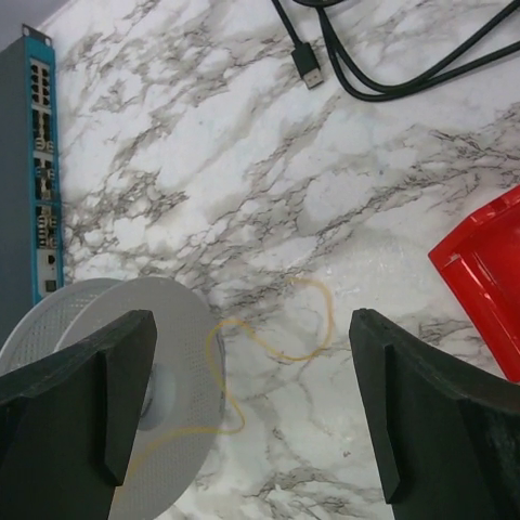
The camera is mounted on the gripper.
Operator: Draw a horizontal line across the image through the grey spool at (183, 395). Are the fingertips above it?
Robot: Yes.
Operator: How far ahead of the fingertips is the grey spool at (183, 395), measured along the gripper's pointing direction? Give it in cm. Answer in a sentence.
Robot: Counting only the direction the gripper points, the grey spool at (183, 395) is ahead of the jaw tips by 8 centimetres.
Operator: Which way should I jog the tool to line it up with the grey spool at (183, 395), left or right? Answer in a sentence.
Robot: The side of the gripper that the grey spool at (183, 395) is on is the left.
